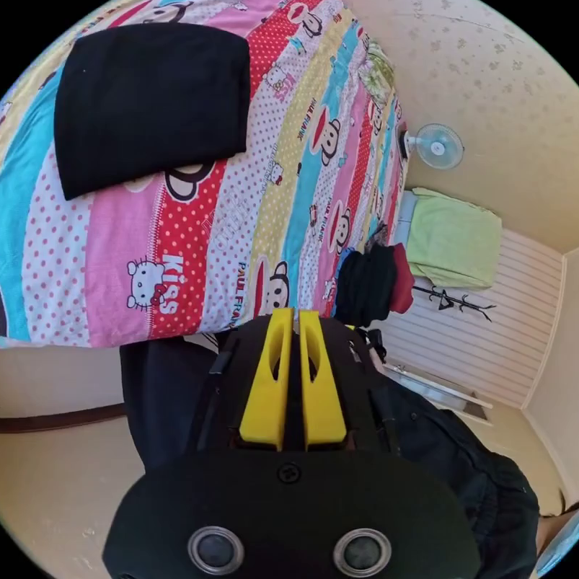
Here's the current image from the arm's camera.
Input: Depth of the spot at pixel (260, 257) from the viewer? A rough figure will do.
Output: ~51cm.
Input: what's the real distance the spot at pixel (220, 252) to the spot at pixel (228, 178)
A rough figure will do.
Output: ~16cm.
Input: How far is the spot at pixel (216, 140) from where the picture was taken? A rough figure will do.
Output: ~31cm.
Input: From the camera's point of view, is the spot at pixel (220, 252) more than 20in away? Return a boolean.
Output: False
